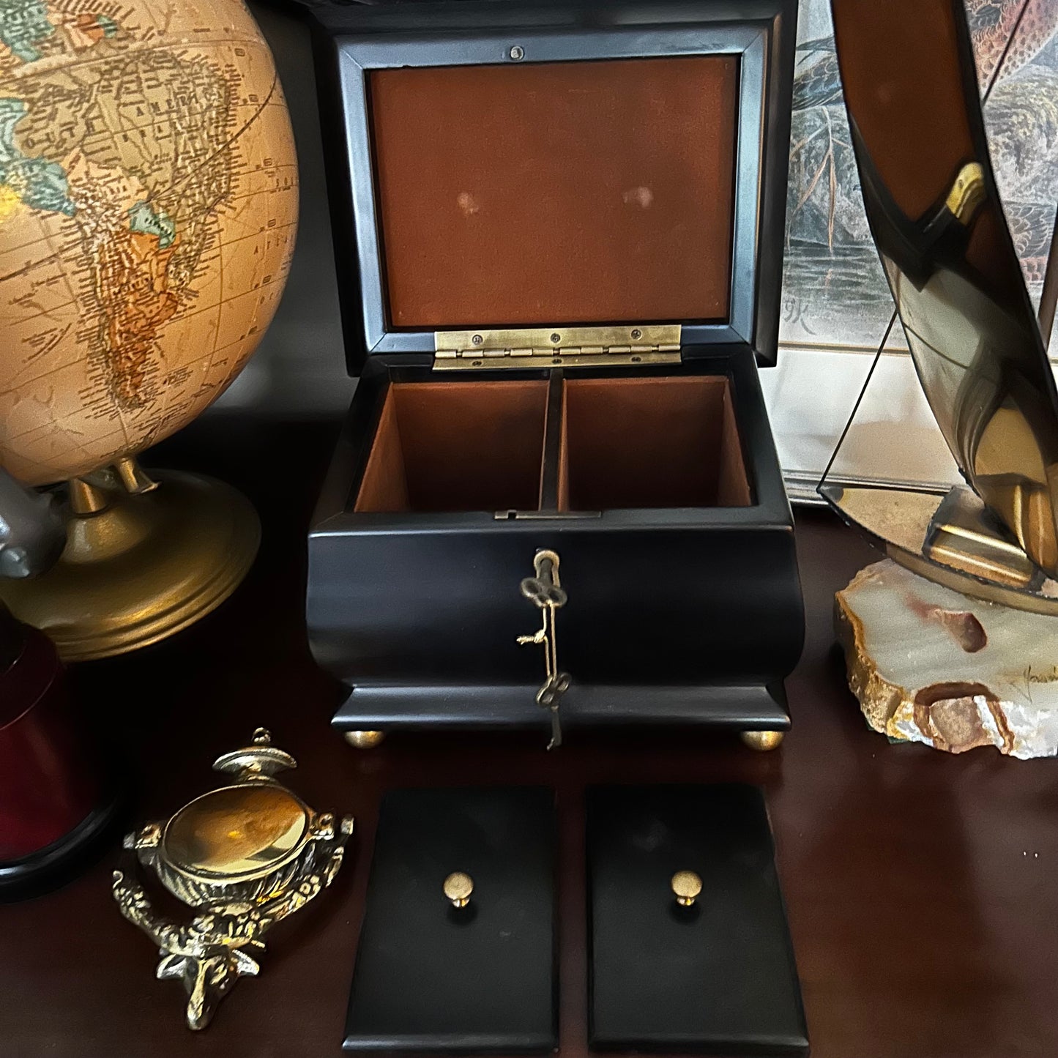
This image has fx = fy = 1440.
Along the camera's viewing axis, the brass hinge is 68.7cm out.
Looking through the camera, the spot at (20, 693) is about 54.2cm away.
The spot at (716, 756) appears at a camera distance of 61.0cm.
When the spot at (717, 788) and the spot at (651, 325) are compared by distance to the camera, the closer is the spot at (717, 788).
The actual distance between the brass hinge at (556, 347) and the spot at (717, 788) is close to 22.5cm.
